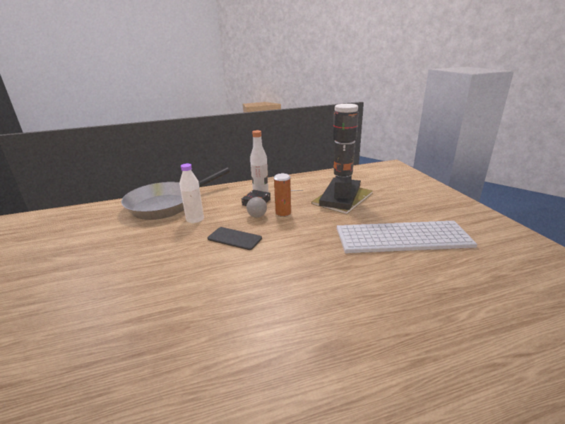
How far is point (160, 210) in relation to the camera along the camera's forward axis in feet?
3.564

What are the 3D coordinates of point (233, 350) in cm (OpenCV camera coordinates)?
(-9.3, 26.3, 64.1)

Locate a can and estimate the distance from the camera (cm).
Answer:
[344, 159], 111.5 cm

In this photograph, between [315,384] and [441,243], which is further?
[441,243]

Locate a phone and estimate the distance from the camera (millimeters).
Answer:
[235, 238], 981 millimeters

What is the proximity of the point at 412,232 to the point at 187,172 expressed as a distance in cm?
68.6

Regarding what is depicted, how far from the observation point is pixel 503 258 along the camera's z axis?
2.849 feet

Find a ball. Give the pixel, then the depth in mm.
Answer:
(256, 207), 1065 mm

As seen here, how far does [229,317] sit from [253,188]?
0.628 metres

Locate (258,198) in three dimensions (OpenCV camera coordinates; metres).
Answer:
(-0.076, -0.042, 1.080)

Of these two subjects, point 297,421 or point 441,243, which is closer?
point 297,421

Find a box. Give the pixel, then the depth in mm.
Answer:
(342, 187), 1119 mm

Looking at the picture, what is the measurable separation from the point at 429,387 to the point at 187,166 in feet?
2.697

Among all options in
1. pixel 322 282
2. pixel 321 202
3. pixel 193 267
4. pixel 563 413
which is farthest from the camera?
pixel 321 202

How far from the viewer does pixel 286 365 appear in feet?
1.996

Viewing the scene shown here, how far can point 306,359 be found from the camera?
0.619 metres

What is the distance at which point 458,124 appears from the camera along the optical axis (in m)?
1.783

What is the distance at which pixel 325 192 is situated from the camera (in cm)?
118.4

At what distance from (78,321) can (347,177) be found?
85.7 cm

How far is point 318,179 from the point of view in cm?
137.7

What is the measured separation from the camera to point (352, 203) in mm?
1137
